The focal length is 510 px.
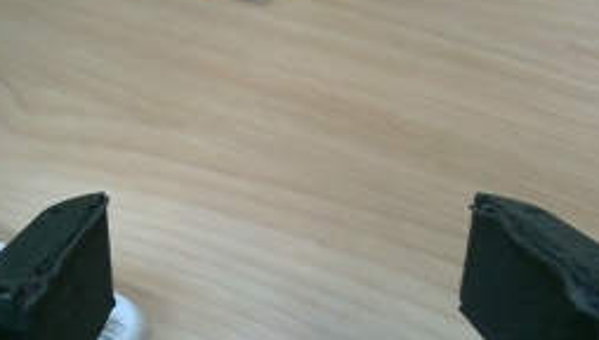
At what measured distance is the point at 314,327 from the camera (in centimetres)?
14.7

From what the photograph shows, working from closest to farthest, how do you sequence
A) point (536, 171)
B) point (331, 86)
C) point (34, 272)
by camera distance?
point (34, 272) → point (536, 171) → point (331, 86)

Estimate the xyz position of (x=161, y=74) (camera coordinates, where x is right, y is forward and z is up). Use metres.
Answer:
(-0.057, 0.207, 0.039)

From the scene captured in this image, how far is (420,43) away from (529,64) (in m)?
0.04

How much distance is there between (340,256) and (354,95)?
0.07 metres

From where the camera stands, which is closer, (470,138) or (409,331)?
(409,331)

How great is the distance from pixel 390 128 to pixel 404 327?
2.81 inches

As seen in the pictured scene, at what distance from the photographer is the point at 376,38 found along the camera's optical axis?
0.21 m

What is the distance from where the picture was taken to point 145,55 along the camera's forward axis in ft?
0.70

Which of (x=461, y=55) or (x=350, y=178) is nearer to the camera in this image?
(x=350, y=178)

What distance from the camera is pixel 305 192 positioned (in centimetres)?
17.3

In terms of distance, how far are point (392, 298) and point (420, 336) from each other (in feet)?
0.04

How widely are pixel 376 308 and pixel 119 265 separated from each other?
8.1 centimetres

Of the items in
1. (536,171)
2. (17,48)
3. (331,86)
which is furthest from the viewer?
(17,48)

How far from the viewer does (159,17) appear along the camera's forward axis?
227 millimetres

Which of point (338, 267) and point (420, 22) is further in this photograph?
point (420, 22)

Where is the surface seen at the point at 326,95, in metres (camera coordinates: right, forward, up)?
(0.010, 0.197, 0.028)

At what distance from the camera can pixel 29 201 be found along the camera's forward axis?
17.2cm

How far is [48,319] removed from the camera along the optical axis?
2.42 inches

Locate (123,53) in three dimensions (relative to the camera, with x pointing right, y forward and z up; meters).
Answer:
(-0.075, 0.215, 0.050)

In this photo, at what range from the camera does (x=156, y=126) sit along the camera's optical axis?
7.51 inches

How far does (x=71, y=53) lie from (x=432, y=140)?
154 mm

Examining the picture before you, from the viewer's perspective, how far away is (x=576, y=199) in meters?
0.17
